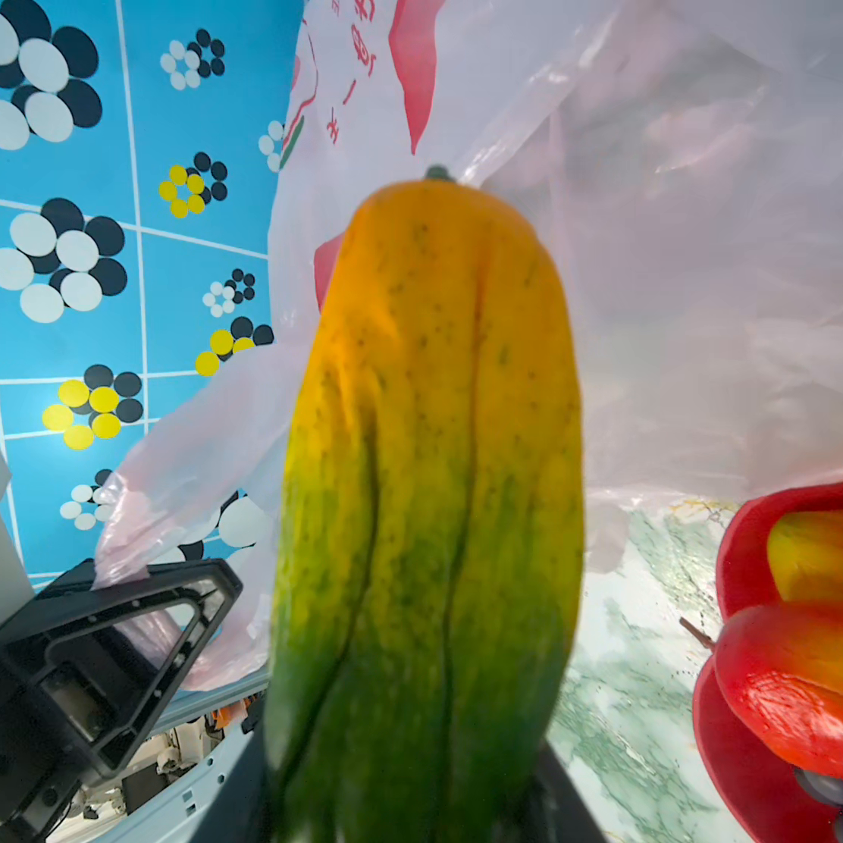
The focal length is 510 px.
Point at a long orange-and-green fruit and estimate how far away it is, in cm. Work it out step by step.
Position in the image: (430, 471)
Edges: (280, 537), (582, 562)
Span in pixels = √((582 − 280)² + (562 − 537)²) = 303 px
True span ≈ 4.0 cm
Depth = focal length × true span / span in pixels = 510 × 4.0 / 303 = 6.7 cm
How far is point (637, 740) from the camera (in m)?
0.30
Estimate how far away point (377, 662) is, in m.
0.06
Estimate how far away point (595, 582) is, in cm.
31.2
